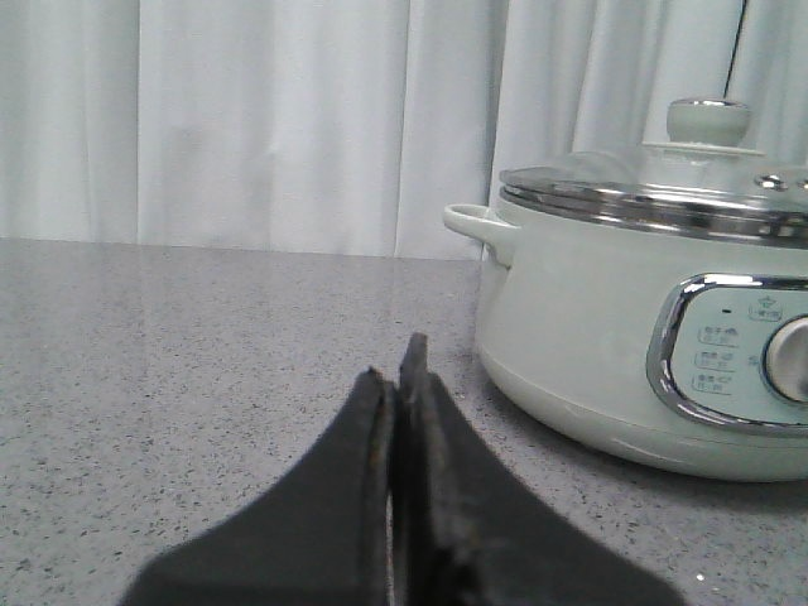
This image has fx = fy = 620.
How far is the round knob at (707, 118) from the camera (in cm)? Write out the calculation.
Actual span ≈ 2.6 cm
Endpoints: (706, 144), (709, 98)
Span in the image = √((709 − 706)² + (144 − 98)²) = 46 px
Depth = focal length × actual span / span in the image = 620 × 2.6 / 46 = 35.0 cm
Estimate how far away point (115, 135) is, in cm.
71.2
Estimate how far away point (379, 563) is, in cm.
7.3
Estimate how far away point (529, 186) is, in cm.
34.5
